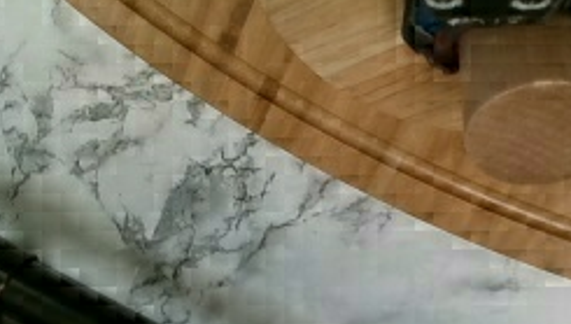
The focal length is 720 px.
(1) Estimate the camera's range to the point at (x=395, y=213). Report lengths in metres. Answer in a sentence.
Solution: Its depth is about 0.320 m.
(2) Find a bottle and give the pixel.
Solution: I don't see any bottle in this image.
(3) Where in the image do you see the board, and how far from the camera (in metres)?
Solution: (x=364, y=134), 0.293 m
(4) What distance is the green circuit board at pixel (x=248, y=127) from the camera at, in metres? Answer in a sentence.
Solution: I can't find the green circuit board in this picture.
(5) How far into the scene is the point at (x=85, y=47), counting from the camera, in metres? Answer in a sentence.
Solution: Its depth is about 0.333 m.
